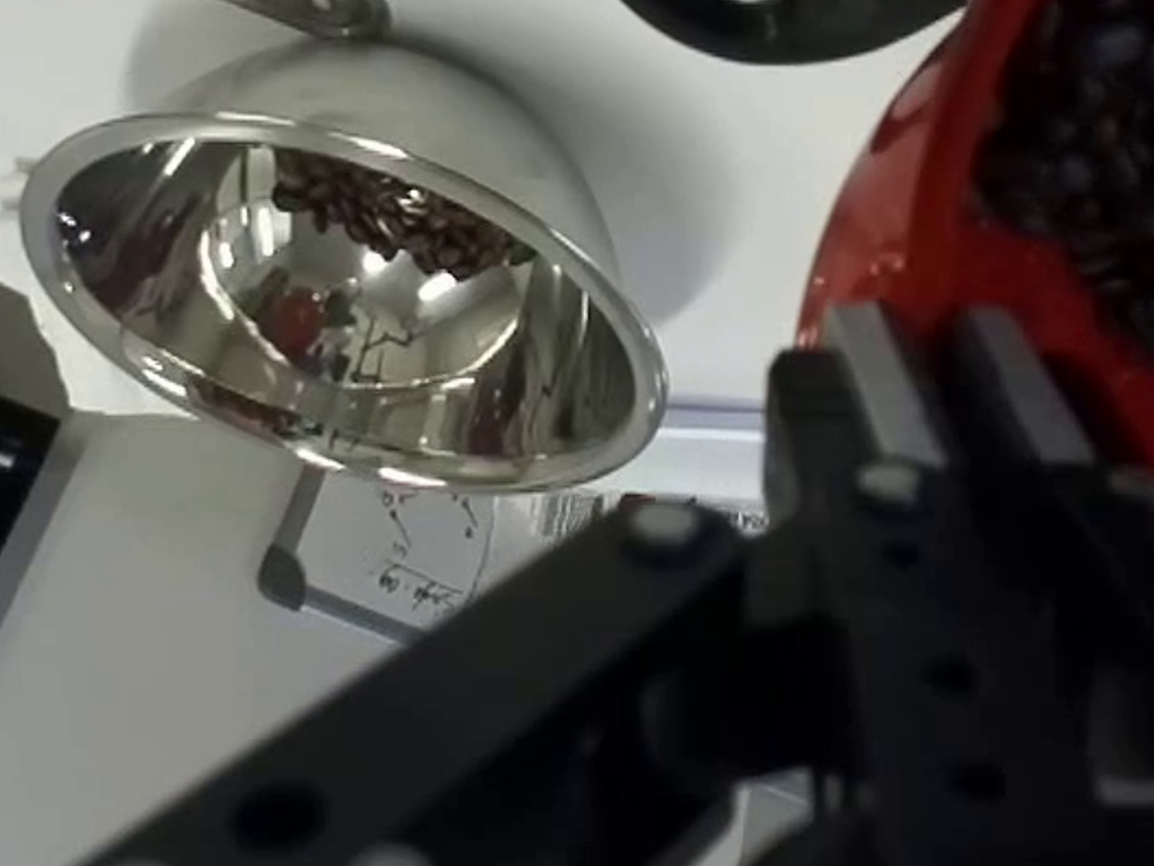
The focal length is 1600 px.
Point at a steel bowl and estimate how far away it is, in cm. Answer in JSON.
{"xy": [431, 377], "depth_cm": 53.9}
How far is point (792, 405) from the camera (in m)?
0.152
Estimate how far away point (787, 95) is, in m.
0.470
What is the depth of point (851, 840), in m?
0.093
